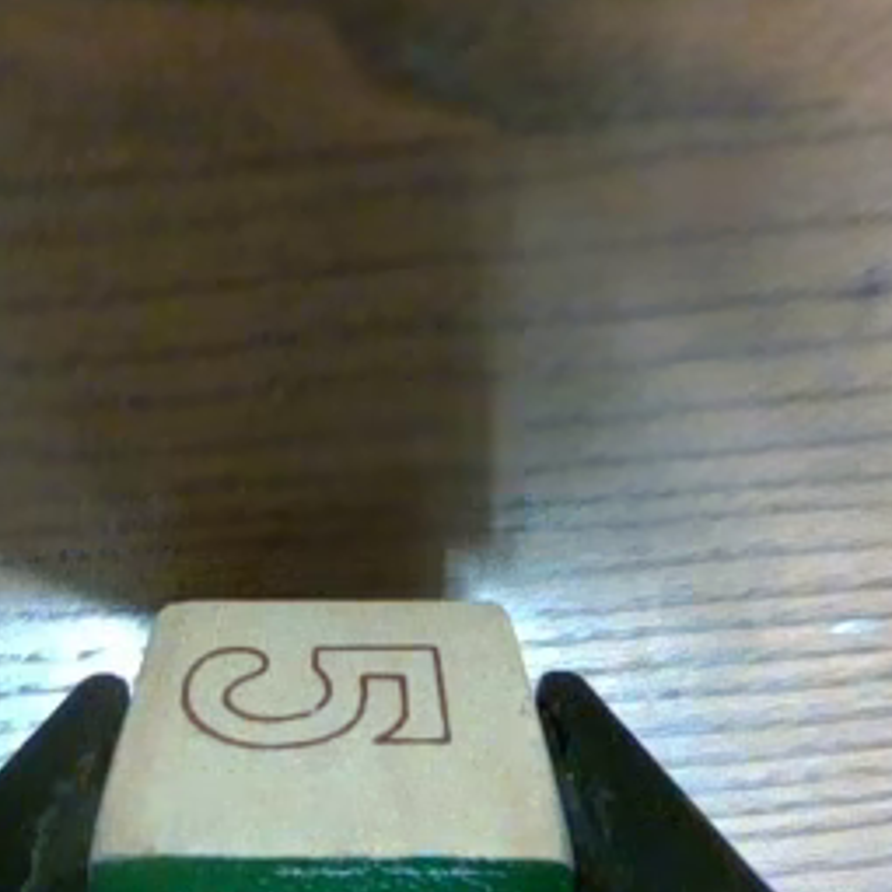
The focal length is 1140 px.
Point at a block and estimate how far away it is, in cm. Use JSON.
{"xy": [327, 813], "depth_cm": 7.4}
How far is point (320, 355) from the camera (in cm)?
10.3
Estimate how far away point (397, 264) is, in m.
0.101
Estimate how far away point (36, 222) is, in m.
0.098
